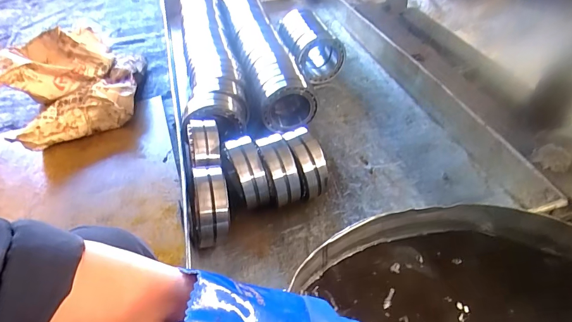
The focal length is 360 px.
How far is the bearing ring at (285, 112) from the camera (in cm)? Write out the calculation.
Edge pixels: (260, 106), (317, 106)
Actual size ≈ 15.5 cm
Size in pixels = 317 − 260 = 57 px
Depth = focal length × actual size / size in pixels = 360 × 15.5 / 57 = 97.9 cm
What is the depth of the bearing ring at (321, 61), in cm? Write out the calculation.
Edge pixels: (298, 61), (344, 61)
Actual size ≈ 15.1 cm
Size in pixels = 344 − 298 = 46 px
Depth = focal length × actual size / size in pixels = 360 × 15.1 / 46 = 118.2 cm
